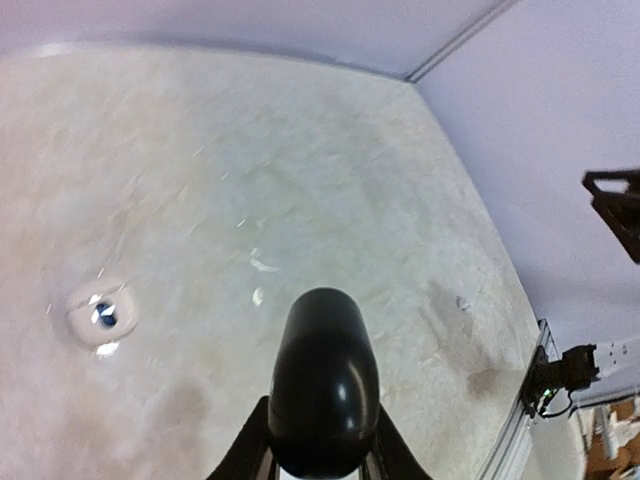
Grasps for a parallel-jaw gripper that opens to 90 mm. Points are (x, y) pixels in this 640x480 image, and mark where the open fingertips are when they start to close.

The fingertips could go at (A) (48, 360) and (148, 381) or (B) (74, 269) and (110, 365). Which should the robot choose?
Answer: B

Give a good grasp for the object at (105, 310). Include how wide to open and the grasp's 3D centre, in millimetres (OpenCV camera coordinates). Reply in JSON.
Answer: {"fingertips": [[55, 302], [151, 319]], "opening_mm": 76, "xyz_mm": [-156, 56, 211]}

